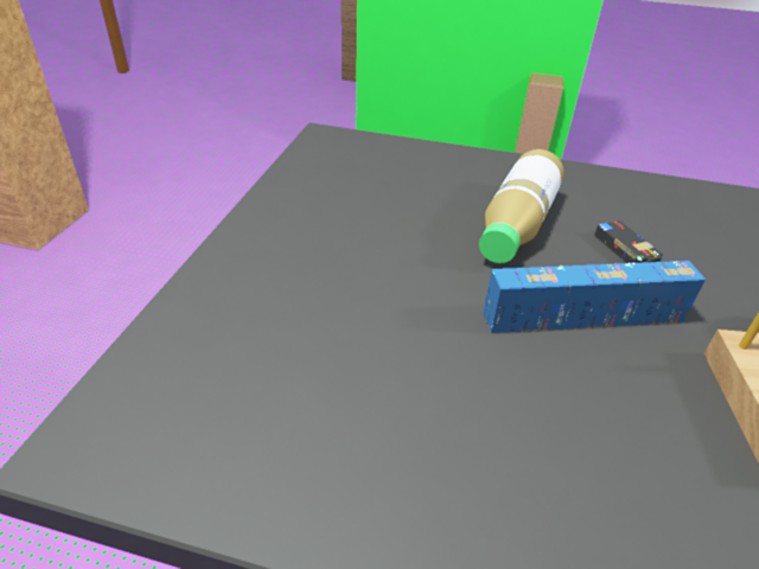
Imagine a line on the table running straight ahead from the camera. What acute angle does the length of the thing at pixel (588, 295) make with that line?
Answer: Around 82°.
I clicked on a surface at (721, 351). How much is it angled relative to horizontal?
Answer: Around 89°.
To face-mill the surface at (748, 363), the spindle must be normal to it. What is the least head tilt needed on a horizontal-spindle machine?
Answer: Around 90°.
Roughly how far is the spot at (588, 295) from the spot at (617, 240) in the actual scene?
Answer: Around 0.118 m.
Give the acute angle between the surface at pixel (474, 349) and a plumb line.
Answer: Around 90°.
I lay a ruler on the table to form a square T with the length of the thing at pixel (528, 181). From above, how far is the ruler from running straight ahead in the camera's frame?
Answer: Around 64°.
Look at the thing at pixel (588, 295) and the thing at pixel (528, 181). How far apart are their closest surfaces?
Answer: Around 0.043 m.
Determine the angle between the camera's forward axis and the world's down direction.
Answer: Around 51°.
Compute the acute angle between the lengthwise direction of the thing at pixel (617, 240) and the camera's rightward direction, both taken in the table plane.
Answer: Around 69°.
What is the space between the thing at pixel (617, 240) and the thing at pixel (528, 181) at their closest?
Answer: Around 0.044 m.
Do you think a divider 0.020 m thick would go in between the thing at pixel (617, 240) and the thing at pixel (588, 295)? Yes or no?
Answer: Yes.
